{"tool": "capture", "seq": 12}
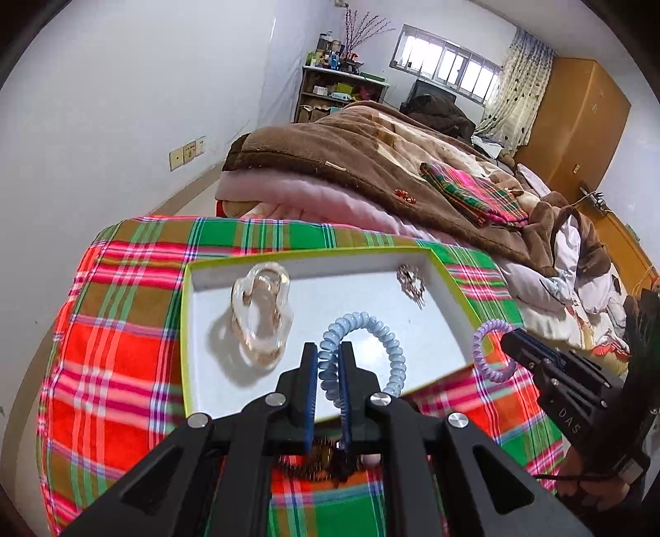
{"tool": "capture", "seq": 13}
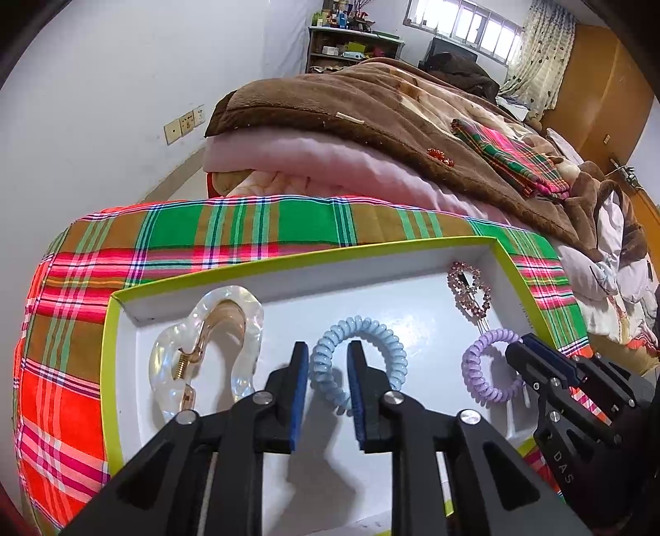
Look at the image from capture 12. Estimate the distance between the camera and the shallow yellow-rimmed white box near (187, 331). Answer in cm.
~17.9 centimeters.
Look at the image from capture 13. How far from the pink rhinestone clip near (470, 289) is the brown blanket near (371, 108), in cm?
~33.8 centimeters.
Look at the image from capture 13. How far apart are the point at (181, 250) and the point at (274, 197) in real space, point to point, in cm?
~8.7 centimeters.
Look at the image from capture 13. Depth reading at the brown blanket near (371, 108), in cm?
~34.0 centimeters.
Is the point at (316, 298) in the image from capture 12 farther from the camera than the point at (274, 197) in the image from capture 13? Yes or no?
Yes.
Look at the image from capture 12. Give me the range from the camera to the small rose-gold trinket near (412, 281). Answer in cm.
~29.6 centimeters.
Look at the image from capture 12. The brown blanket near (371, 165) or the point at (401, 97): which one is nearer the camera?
The brown blanket near (371, 165).
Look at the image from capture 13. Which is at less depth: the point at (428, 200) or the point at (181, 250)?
The point at (181, 250).
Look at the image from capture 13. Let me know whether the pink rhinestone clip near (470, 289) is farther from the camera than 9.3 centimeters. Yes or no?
Yes.
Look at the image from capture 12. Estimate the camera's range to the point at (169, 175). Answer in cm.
~89.7 centimeters.
